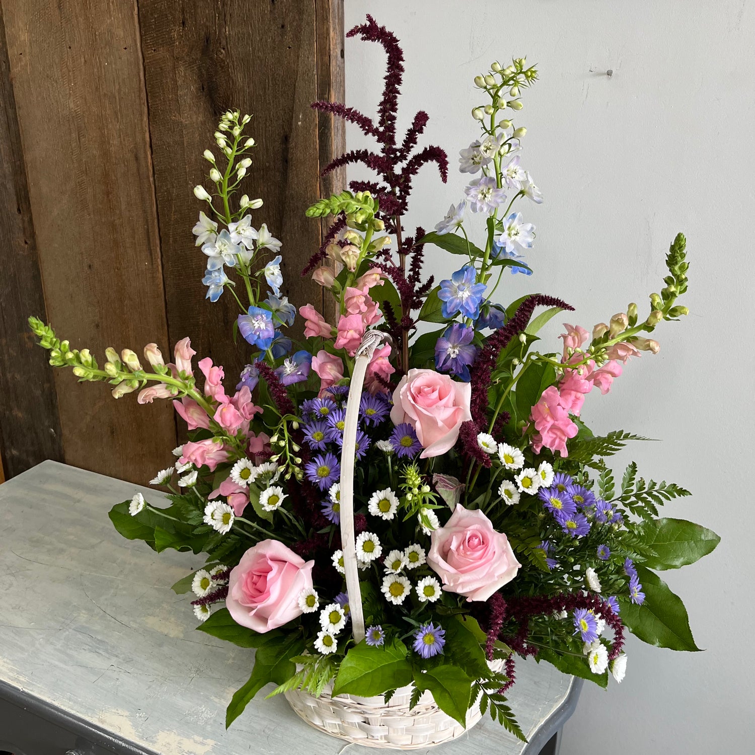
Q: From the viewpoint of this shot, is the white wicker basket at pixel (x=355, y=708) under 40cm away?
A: No
